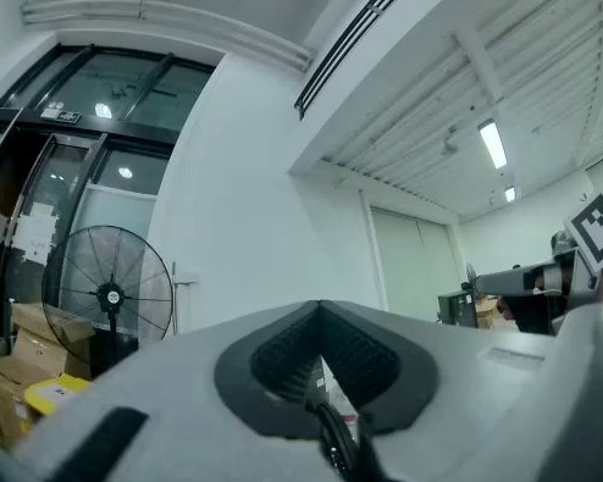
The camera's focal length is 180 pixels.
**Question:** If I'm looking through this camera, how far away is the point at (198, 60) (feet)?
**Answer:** 6.4

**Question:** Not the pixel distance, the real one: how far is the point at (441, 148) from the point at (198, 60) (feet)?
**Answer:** 13.1

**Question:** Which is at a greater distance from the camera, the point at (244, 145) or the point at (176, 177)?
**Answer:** point at (244, 145)

